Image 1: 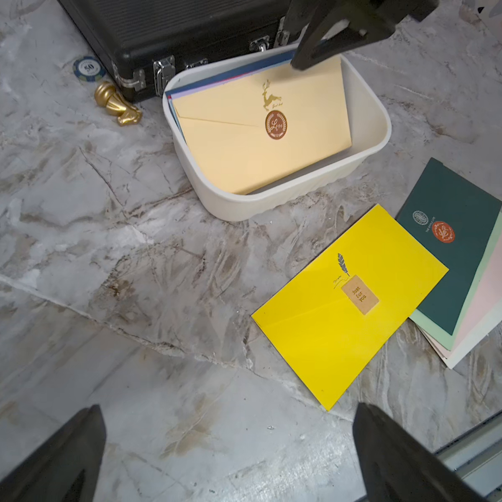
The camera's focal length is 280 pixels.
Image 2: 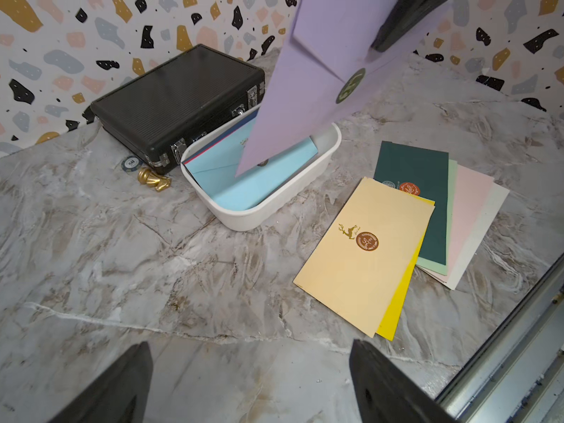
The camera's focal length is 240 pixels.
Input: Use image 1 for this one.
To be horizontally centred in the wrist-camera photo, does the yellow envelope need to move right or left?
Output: Left
